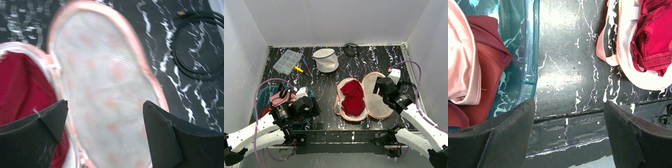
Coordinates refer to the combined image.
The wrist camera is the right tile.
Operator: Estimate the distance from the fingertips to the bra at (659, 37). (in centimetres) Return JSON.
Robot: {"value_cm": 25.0}
